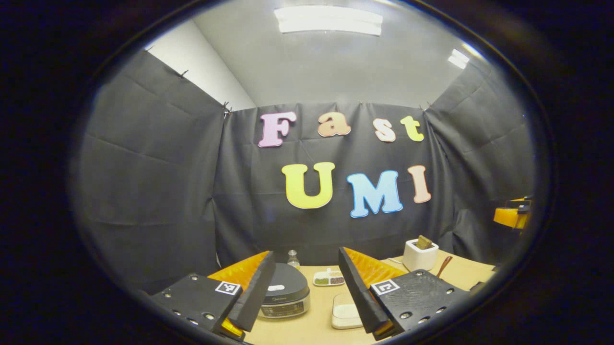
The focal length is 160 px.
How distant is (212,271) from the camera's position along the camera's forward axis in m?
0.71

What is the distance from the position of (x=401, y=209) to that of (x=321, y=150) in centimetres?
74.6

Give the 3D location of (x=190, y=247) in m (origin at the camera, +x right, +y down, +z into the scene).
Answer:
(-0.737, 0.525, 0.647)

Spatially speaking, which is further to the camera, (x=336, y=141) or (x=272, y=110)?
(x=272, y=110)

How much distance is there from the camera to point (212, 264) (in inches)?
29.61

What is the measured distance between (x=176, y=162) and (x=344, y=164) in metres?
1.14

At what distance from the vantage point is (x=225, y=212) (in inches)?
38.08

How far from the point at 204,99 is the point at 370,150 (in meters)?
1.48

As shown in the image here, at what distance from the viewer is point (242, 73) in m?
2.15

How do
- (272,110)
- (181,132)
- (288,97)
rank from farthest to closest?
(288,97)
(272,110)
(181,132)

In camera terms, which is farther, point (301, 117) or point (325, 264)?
point (301, 117)

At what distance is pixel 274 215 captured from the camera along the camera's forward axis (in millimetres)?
964

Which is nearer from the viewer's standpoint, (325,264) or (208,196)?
(325,264)

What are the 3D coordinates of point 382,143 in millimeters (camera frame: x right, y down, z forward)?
(577, -267, 1044)

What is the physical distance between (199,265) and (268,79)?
3.20 metres

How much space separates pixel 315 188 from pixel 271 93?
268.9 centimetres

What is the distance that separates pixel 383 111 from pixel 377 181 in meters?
0.74

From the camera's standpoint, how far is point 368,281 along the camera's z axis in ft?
0.27

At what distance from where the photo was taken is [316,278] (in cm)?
65.4

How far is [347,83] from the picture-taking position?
6.908 feet

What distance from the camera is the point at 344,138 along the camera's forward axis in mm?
1097

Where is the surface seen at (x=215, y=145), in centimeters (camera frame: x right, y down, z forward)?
(-77.8, -27.9, 111.1)

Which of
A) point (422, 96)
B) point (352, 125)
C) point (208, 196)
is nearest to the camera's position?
point (208, 196)
